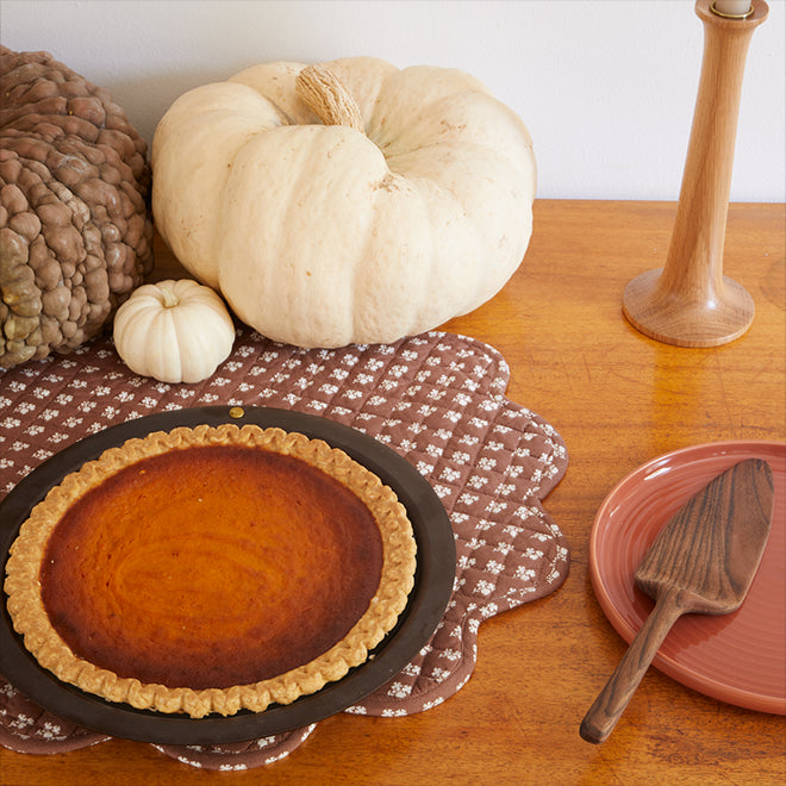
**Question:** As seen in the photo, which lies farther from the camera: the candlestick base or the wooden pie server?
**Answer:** the candlestick base

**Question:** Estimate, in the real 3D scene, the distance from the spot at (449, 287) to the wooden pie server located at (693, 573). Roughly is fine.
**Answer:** About 271 millimeters.

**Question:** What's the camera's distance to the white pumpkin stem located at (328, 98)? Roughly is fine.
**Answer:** Looks like 951 millimeters.

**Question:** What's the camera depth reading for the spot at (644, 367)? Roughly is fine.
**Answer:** Around 981 millimeters.

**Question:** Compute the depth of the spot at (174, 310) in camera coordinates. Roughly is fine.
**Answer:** The camera is 939 millimeters from the spot at (174, 310).

